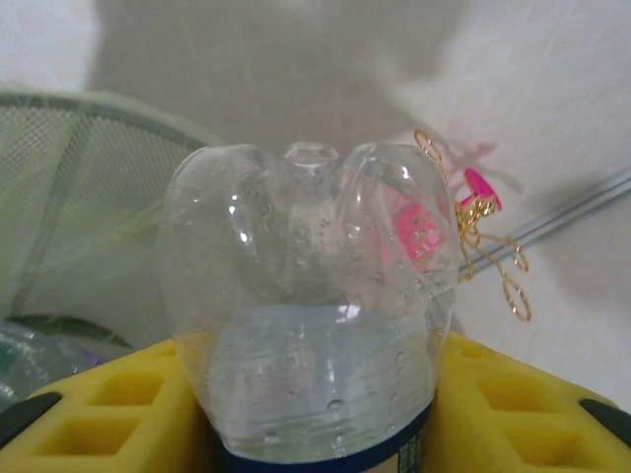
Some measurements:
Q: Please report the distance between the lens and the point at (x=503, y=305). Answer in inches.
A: I'd say 31.4 inches.
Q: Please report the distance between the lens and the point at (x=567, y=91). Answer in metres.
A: 0.484 metres from the camera.
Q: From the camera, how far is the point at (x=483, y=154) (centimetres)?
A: That's 56.6 centimetres.
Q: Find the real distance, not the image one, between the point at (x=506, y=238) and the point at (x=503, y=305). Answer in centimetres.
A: My estimate is 14.0 centimetres.
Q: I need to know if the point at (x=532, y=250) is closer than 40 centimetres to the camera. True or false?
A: false
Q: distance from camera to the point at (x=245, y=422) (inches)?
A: About 2.4 inches from the camera.
